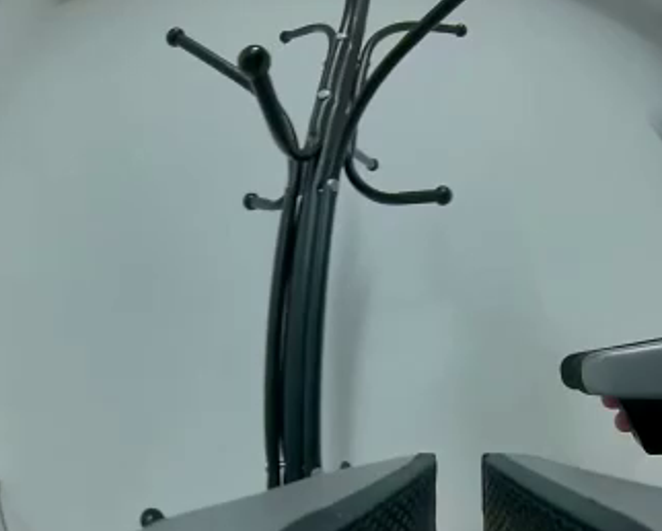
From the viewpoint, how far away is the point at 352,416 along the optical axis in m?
0.591

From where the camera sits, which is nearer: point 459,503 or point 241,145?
point 459,503

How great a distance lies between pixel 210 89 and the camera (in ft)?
2.893

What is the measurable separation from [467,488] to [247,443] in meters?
0.479

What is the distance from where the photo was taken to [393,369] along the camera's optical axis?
0.604 meters

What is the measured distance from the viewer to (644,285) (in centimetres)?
55.6

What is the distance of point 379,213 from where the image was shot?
0.703 m

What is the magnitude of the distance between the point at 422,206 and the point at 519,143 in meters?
0.358

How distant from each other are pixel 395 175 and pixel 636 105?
102.0 cm

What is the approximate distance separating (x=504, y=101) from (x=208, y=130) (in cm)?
81.9

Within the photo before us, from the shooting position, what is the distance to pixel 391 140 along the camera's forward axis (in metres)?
0.755

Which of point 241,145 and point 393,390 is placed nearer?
point 393,390

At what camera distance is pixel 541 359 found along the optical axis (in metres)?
0.557

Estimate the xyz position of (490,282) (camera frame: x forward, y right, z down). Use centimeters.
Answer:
(62.4, 35.1, 3.4)

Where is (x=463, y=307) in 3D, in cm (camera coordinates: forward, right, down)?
(61.8, 28.2, 9.0)

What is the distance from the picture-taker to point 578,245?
61.6 cm

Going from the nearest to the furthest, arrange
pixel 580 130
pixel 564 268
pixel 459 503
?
1. pixel 459 503
2. pixel 564 268
3. pixel 580 130

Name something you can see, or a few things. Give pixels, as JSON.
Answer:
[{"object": "coat stand", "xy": [309, 239]}]
